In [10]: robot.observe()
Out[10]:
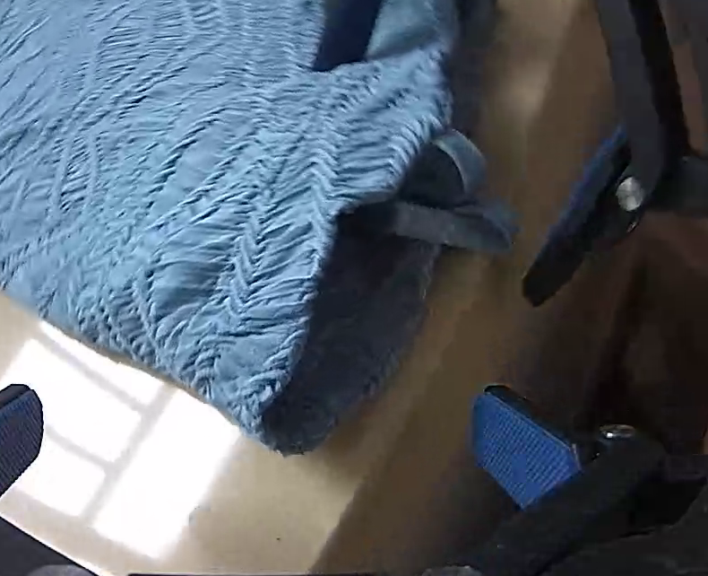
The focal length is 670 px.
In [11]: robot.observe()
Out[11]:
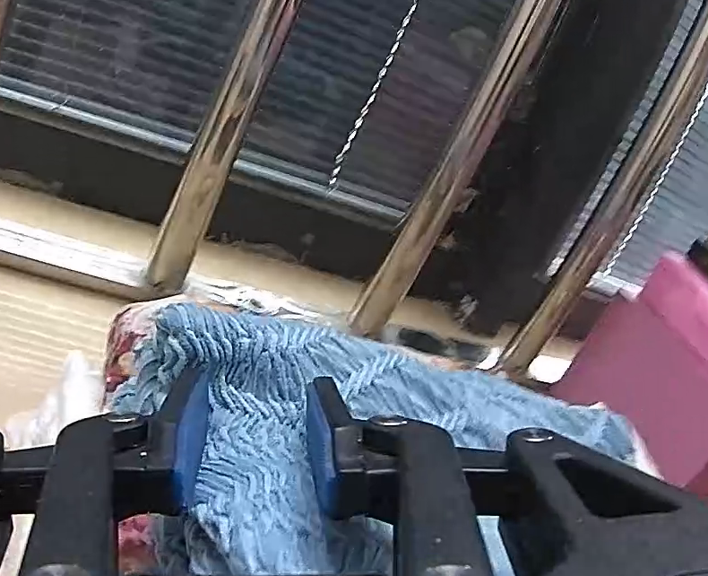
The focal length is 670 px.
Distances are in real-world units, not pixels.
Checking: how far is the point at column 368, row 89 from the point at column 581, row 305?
8.7 in
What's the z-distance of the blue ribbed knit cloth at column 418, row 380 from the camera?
7.0 in
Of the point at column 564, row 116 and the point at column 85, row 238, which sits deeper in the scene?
the point at column 564, row 116
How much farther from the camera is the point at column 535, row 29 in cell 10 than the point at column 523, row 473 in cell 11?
4.8 in
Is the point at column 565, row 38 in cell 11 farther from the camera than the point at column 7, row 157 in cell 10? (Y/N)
Y
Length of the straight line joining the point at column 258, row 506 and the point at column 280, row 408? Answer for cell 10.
1.1 in
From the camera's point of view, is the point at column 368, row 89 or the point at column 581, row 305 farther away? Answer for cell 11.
the point at column 581, row 305
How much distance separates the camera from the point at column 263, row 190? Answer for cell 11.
16.1 in
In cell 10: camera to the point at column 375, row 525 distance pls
6.3 in
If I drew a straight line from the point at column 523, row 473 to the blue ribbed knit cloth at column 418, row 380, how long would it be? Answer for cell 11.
3.4 in
